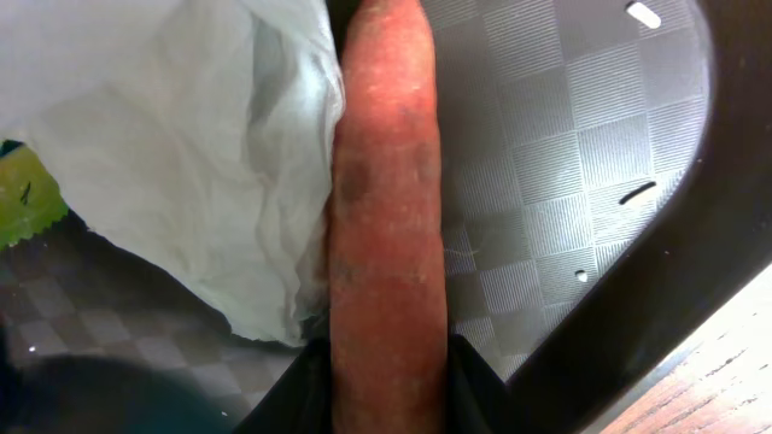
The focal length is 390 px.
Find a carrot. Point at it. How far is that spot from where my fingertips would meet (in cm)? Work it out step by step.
Where the fingertips would meet: pixel (384, 356), depth ≈ 9.5 cm
Carrot: pixel (387, 271), depth ≈ 7.3 cm
Forward = object depth − fingertip depth = 7.3 − 9.5 = -2.2 cm
Right of the fingertips ≈ 0.1 cm
Down from the fingertips ≈ -2.4 cm
Total distance = √(forward² + right² + down²) = √((-2.2)² + 0.1² + (-2.4)²) = 3.3 cm
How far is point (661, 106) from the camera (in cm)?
7.0
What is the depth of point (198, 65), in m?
0.063
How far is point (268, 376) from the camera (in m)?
0.110
